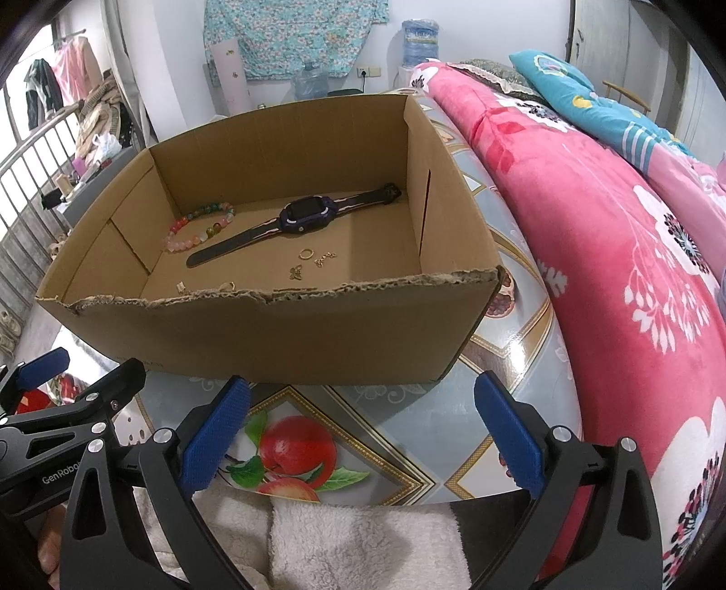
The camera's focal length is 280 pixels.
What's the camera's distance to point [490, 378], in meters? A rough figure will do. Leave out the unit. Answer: 0.10
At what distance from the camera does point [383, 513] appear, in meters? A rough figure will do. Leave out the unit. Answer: 0.14
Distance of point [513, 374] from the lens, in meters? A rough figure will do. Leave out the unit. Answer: 0.17
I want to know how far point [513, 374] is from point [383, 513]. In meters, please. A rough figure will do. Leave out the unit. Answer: 0.13
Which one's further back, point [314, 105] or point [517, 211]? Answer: point [517, 211]
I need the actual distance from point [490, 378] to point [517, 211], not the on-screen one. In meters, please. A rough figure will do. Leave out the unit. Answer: 0.30
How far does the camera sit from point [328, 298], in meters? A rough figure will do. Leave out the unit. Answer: 0.09
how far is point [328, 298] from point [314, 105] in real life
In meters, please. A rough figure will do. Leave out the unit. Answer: 0.22
